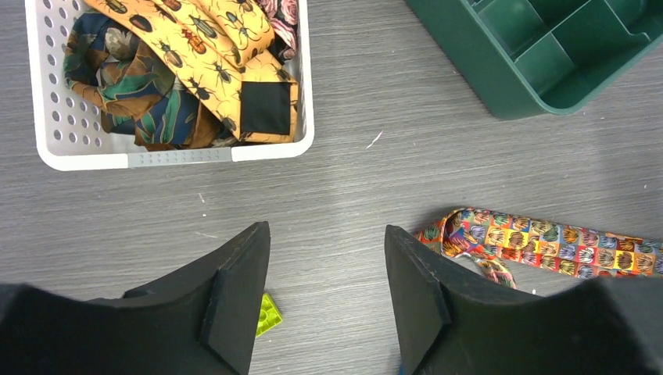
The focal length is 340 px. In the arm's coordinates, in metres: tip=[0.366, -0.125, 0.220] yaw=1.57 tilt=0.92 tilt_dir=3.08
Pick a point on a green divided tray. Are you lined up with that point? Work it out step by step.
Green divided tray: pixel (542, 56)
Where the gripper would land if lowered vertically: (313, 214)
Gap right in the picture: about 0.247 m
Gap up in the picture: about 0.169 m
Picture right, in the arm's axes = (cos(yaw), sin(yaw)) = (cos(1.57), sin(1.57)) = (0.001, 1.000)
Picture up, in the arm's axes = (-sin(yaw), cos(yaw)) = (-1.000, 0.001)
Move = gap right * picture right + gap up * picture up = 0.247 * (0.001, 1.000) + 0.169 * (-1.000, 0.001) = (-0.169, 0.247) m
Goal = tip + move = (0.366, -0.125) + (-0.169, 0.247) = (0.197, 0.122) m
Distance to move = sqrt((-0.169)^2 + 0.247^2) = 0.299 m
Lined up (within 0.02 m)? 0.299 >= 0.02, so no
